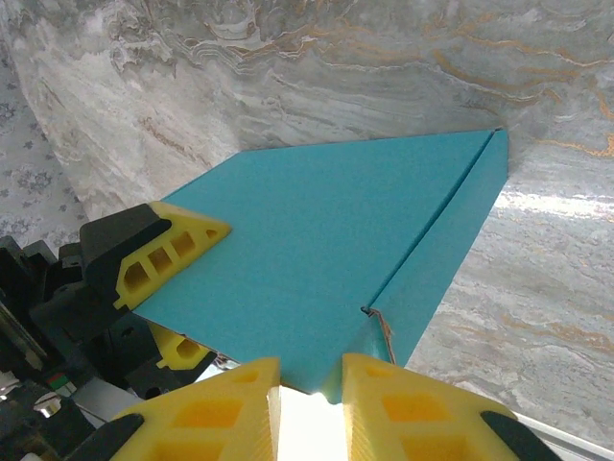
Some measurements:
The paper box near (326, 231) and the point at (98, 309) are 92 millimeters apart.
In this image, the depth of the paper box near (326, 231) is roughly 147 millimeters.
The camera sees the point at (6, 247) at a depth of 140 millimeters.
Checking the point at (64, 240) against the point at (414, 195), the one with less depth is the point at (414, 195).
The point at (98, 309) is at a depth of 141 millimeters.
